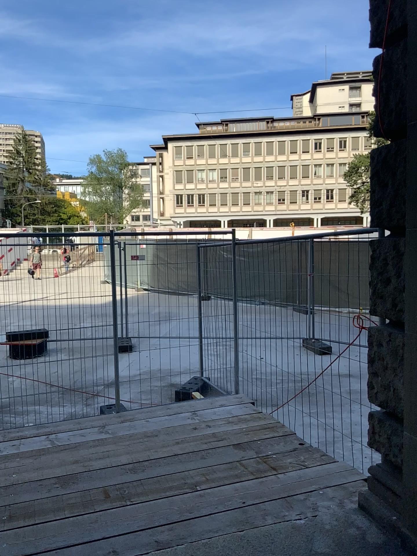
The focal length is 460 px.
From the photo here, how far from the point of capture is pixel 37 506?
2852 millimetres

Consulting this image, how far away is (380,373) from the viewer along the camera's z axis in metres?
2.61

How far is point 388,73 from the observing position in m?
2.51

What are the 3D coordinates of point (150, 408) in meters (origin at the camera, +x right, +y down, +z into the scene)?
(-0.58, 1.37, 4.64)

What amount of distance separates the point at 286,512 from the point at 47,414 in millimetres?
2488

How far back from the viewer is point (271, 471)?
3264 millimetres

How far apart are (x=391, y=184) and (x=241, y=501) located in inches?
82.3

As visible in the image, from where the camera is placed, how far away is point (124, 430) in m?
4.00

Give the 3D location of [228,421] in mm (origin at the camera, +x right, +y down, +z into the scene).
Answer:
(184, 1346, 4160)

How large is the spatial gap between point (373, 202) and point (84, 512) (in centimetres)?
250

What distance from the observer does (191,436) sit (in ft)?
12.6

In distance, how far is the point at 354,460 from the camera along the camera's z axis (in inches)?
166

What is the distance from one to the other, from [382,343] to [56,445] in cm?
266

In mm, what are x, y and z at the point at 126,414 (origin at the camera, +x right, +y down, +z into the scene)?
(-777, 1360, 4395)

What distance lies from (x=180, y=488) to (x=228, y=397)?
6.51 feet

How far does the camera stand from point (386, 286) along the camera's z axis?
261 centimetres

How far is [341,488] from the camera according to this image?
300cm
